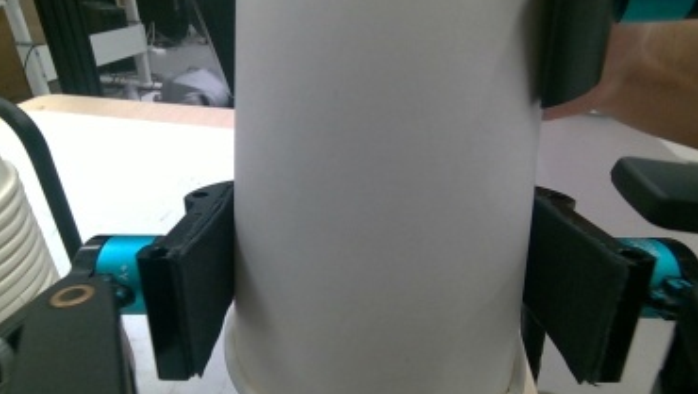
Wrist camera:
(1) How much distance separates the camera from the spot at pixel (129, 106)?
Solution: around 0.523 m
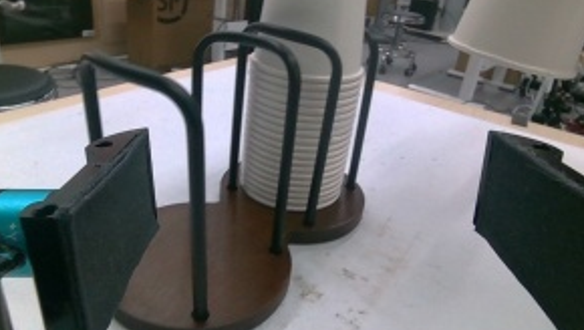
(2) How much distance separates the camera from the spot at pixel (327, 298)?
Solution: around 0.248 m
